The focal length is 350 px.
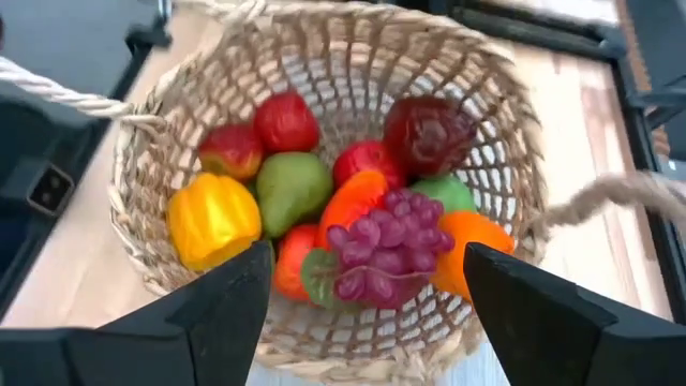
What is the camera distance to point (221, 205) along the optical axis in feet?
0.964

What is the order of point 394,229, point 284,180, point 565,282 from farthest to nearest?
1. point 284,180
2. point 394,229
3. point 565,282

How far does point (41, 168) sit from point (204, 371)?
402mm

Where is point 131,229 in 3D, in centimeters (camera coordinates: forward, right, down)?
(20.4, -12.4, 2.1)

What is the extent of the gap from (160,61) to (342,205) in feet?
1.212

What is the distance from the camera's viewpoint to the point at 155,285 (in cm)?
20.3

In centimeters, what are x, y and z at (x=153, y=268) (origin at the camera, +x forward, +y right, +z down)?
(21.6, -11.7, 4.6)

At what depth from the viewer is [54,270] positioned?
1.146ft

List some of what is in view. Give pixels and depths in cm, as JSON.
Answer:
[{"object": "grapes", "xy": [381, 252], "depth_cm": 24.1}, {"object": "orange", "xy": [456, 229], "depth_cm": 28.4}]

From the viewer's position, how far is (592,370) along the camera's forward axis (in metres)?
0.060

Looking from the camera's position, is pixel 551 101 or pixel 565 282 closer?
pixel 565 282

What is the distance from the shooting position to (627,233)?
1.484ft

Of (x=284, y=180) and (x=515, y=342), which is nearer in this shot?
(x=515, y=342)

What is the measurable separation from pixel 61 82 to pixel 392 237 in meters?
0.480

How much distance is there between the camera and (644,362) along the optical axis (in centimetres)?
5.1

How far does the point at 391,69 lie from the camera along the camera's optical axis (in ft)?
1.178

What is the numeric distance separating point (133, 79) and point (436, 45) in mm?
398

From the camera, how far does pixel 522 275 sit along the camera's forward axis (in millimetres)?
80
